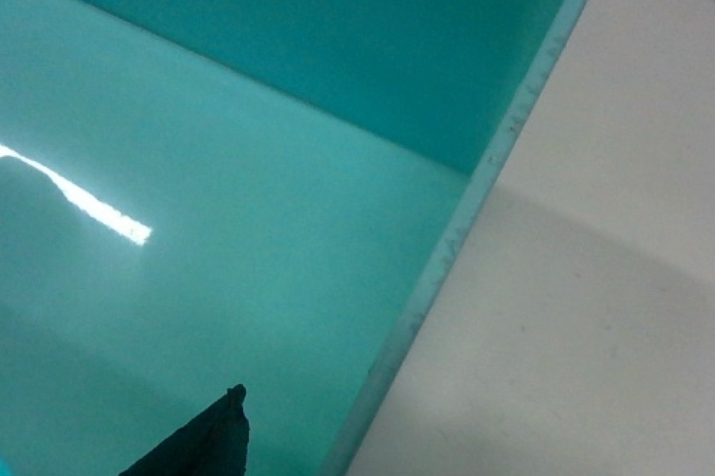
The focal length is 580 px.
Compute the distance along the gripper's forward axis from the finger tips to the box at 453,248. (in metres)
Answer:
about 0.007 metres
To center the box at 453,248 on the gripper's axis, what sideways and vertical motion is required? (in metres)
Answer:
0.006 metres to the left, then 0.029 metres up
